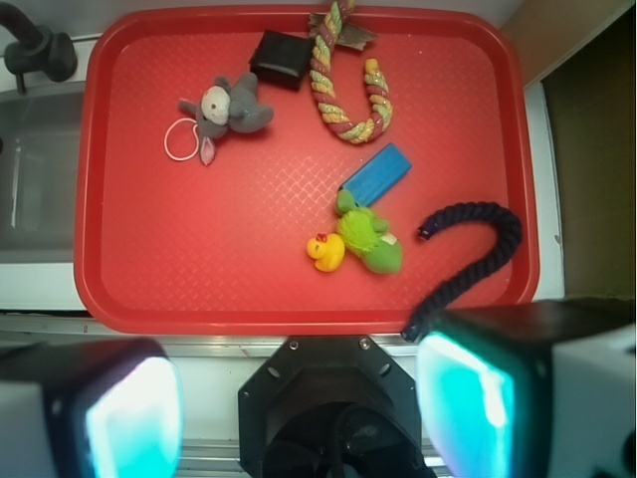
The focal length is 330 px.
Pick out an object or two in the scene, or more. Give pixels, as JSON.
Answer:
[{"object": "blue rope", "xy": [492, 264]}]

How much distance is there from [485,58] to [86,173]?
1.278 feet

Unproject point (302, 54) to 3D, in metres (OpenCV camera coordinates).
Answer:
(0.000, -0.167, 0.284)

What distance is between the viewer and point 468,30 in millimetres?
305

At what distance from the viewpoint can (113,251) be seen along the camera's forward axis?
0.924ft

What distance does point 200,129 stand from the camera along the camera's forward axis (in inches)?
10.67

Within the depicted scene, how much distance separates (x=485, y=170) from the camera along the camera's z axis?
29.7cm

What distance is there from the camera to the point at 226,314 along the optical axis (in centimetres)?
27.8

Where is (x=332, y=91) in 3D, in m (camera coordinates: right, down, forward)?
(0.027, -0.134, 0.286)

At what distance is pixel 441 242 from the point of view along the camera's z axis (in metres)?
0.29

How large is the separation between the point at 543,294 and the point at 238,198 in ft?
0.96

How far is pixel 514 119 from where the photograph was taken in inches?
11.49

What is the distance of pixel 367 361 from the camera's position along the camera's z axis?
263 mm

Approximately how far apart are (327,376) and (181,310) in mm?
136

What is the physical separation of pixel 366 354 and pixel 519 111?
10.23 inches
